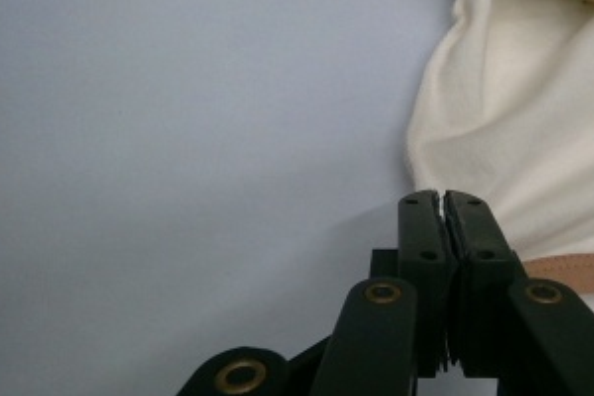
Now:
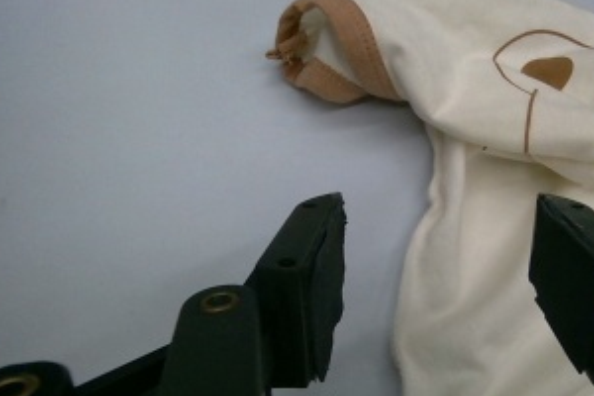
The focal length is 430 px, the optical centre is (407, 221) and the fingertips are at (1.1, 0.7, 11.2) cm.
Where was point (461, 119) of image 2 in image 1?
out of view
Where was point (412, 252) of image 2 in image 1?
[433, 67]
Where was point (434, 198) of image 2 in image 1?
[459, 15]
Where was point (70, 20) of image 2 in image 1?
out of view
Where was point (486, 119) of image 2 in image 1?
out of view
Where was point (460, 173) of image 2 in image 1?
out of view
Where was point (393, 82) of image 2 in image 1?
out of view
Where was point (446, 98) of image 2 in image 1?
out of view
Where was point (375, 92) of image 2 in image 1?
out of view
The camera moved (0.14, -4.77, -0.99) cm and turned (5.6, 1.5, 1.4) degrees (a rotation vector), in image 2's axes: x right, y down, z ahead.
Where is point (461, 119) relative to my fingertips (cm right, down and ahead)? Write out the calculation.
In image 1: out of view, so can't triangulate
Depth ~ 15.8 cm
Right of the camera = (x - centre x) * depth / focal length = (461 - 407) * 15.8 / 430 = 2.0 cm
Down from the camera = (y - centre y) * depth / focal length = (119 - 221) * 15.8 / 430 = -3.7 cm
Offset = (right, down, depth) - fingertips = (2.0, -3.7, 15.8) - (1.1, 0.7, 11.2) = (0.9, -4.4, 4.6) cm
Between the fingers? no
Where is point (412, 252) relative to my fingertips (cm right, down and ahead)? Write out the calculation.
In image 1: (433, 67)
Lens distortion: small
Corrected for the turn = (433, 67) rotated by (-5.6, -1.5, -1.4) degrees = (418, 113)
Parallax in y = 113 - 252 = -139 px
Pixels from centre = 113 - 221 = -108 px
Depth = (focal length * move down - pixels from centre * move ahead) / parallax = (430 * (-4.77) - (-108) * (-0.99)) / (-139) = (-2051.1 - 106.92) / (-139) = -2158.02 / (-139) = 15.5 cm
Right of the camera = (x - centre x) * depth / focal length = (412 - 407) * 15.5 / 430 = 0.2 cm
Down from the camera = (y - centre y) * depth / focal length = (252 - 221) * 15.5 / 430 = 1.1 cm
Offset = (right, down, depth) - fingertips = (0.2, 1.1, 15.5) - (1.1, 0.7, 11.2) = (-0.9, 0.4, 4.3) cm
Between the fingers? no
